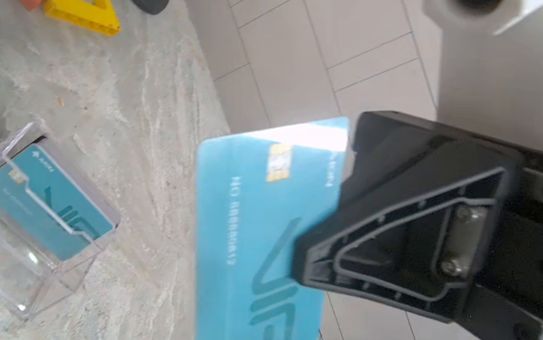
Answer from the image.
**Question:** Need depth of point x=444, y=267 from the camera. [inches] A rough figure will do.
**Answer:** 7 inches

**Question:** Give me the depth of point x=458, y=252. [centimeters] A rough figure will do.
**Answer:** 18 centimeters

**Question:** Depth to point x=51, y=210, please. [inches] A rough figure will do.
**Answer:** 11 inches

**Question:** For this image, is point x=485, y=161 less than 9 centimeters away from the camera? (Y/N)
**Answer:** N

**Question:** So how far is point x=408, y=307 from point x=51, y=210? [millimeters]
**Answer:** 247 millimeters

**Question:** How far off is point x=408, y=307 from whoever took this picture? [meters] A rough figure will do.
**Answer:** 0.18 meters

